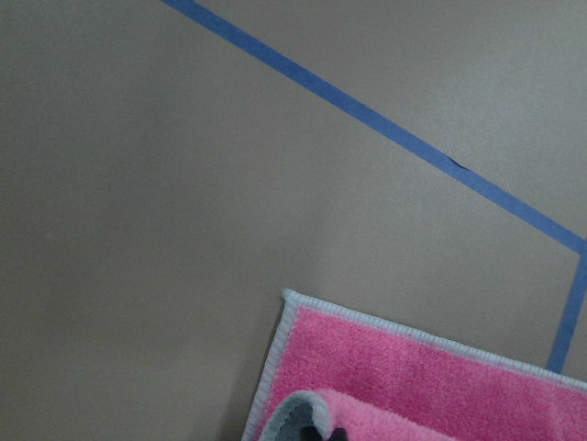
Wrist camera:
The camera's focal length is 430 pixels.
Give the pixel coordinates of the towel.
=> column 431, row 387
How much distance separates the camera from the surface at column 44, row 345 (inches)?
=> 7.5 in
